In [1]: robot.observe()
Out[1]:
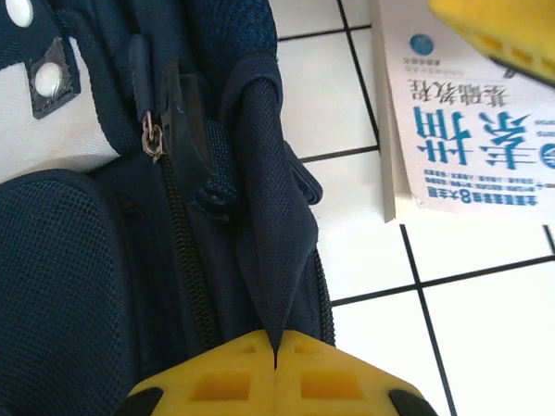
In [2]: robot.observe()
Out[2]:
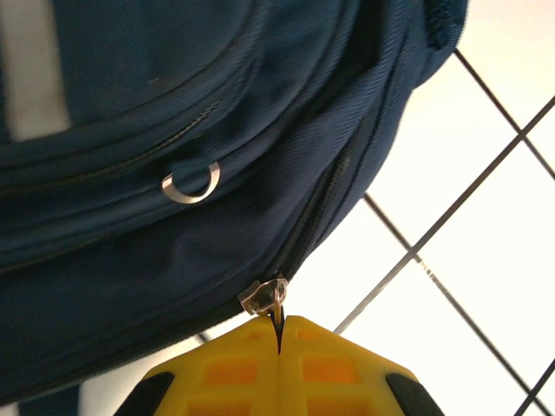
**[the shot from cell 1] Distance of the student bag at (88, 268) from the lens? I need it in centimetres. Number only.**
15.8

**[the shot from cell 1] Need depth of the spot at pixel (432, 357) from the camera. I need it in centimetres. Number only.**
23.3

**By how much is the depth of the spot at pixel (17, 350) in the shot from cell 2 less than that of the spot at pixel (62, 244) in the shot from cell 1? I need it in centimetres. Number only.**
4.6

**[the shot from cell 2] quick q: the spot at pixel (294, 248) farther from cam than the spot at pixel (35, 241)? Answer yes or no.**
Yes

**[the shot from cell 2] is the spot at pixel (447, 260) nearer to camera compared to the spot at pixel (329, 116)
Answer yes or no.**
No

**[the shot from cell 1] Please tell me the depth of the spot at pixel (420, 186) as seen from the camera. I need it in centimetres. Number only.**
22.4

